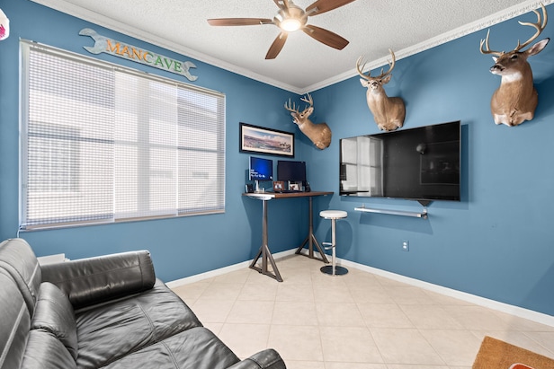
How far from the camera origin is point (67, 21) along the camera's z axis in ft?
7.39

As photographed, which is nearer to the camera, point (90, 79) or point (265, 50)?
point (90, 79)

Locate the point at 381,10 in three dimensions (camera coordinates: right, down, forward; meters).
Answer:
(1.00, -1.67, 2.36)

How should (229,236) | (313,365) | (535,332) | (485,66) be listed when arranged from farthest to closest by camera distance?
(229,236), (485,66), (535,332), (313,365)

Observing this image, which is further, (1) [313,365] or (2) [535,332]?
(2) [535,332]

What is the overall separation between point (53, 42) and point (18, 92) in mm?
548

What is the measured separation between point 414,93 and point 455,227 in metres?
1.64

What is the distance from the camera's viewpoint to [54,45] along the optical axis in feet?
7.15

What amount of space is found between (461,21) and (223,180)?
319 centimetres

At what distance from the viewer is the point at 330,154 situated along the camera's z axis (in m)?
3.96

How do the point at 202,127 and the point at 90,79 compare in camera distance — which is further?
the point at 202,127

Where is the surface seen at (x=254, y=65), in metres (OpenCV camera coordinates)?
(-0.31, -1.67, 3.41)

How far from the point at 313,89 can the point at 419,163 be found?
7.08 ft

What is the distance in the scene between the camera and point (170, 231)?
2.86 meters

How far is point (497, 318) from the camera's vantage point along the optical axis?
89.6 inches

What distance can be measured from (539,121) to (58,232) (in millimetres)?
4460

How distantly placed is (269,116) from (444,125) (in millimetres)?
2330

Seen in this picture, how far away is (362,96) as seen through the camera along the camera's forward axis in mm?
3514

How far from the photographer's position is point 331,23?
8.35 feet

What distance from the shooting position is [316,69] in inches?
141

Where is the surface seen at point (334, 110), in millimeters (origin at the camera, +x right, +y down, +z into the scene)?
(900, -1168, 3889)

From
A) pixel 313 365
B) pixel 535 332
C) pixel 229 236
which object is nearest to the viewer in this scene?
pixel 313 365

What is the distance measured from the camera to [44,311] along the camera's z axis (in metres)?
1.10
